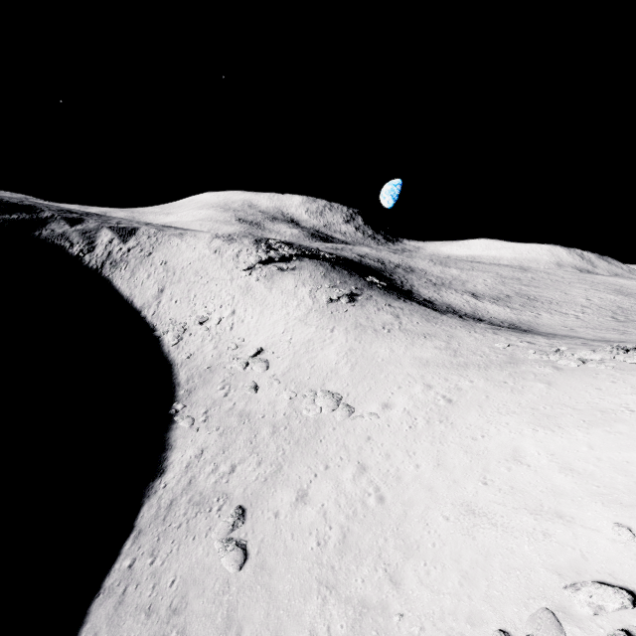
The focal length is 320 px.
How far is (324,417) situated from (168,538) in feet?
34.9

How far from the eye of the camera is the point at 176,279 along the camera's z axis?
134ft

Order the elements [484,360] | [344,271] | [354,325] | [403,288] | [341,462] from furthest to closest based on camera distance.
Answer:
[403,288] → [344,271] → [354,325] → [484,360] → [341,462]

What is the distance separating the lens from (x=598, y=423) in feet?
44.9

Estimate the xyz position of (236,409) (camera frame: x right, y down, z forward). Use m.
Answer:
(-6.25, 7.01, 24.23)

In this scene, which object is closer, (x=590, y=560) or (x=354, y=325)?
(x=590, y=560)

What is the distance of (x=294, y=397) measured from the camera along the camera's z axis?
2472cm

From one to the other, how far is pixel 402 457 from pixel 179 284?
113ft

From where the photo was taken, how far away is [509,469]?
13.0 metres

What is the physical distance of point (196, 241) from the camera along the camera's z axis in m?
47.1

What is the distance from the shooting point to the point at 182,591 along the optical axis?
1152 centimetres

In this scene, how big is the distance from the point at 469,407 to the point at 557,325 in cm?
3361

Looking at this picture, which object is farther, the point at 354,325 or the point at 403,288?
the point at 403,288

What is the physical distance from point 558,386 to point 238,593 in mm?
18343

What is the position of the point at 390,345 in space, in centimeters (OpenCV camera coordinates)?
(660, 250, 2912)

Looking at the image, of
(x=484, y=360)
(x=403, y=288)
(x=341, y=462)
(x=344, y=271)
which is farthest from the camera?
(x=403, y=288)

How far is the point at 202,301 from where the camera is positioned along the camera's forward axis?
3853 cm

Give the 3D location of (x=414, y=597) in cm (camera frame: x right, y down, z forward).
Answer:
(293, 845, 960)

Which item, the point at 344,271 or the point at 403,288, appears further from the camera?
the point at 403,288

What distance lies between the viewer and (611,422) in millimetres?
13422

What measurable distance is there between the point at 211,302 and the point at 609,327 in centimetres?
4987

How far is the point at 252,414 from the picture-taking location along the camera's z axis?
2334 cm

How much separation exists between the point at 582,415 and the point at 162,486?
843 inches
